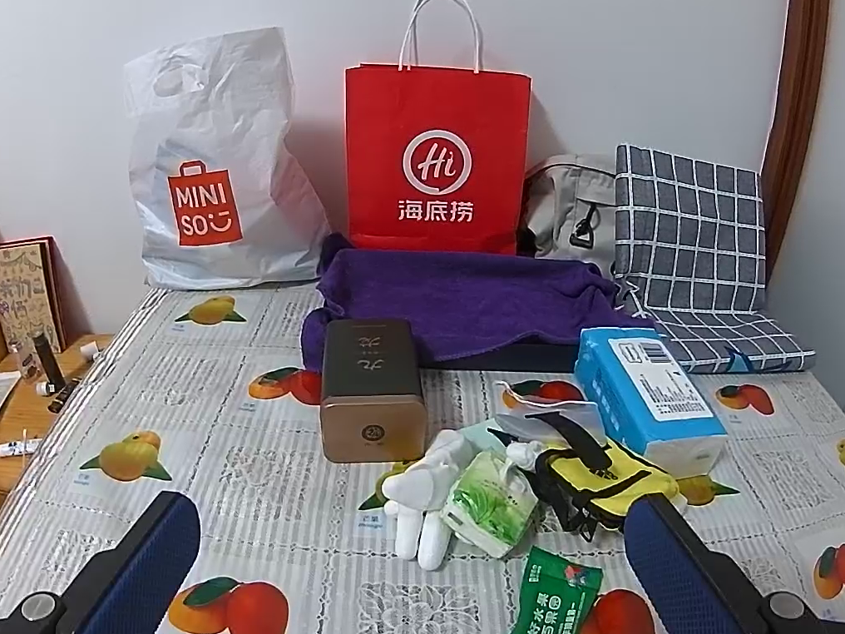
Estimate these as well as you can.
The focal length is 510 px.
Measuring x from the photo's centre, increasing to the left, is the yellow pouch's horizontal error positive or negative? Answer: Negative.
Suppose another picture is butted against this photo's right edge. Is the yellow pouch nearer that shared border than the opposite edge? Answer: Yes.
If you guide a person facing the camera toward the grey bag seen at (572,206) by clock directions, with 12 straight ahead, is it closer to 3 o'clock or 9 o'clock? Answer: 9 o'clock.
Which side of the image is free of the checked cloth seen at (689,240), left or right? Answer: Left.
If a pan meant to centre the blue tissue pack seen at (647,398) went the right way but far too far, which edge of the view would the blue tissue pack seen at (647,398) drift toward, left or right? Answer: Left.
